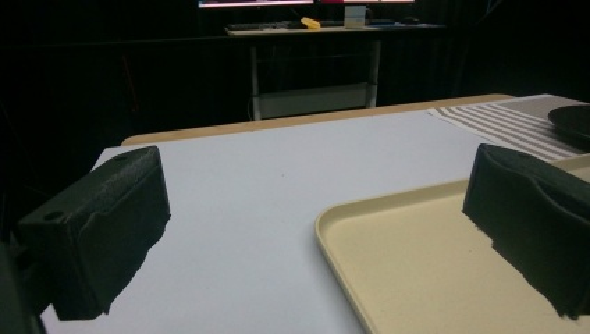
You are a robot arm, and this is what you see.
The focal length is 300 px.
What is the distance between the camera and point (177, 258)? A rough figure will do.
About 22 cm
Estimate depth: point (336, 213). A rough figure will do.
About 26 cm
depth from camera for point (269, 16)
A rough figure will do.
About 148 cm
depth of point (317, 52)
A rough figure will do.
About 173 cm
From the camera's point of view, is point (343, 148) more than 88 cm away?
No
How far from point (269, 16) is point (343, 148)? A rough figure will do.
About 130 cm
